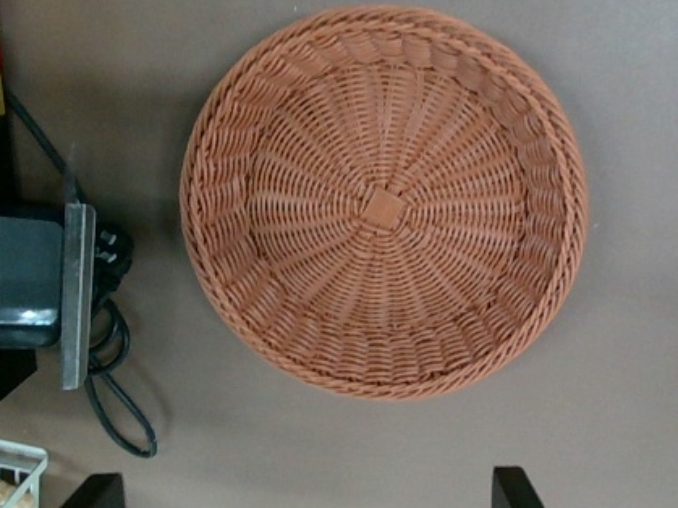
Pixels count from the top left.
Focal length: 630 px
viewer distance to the basket @ 384,199: 49.3 centimetres
d(point 151,484, point 301,440): 16.4 centimetres
point 379,403 depth (from camera): 56.8 centimetres
nearer of point 301,440 and point 389,131: point 389,131
point 667,55 camera range: 43.5 centimetres
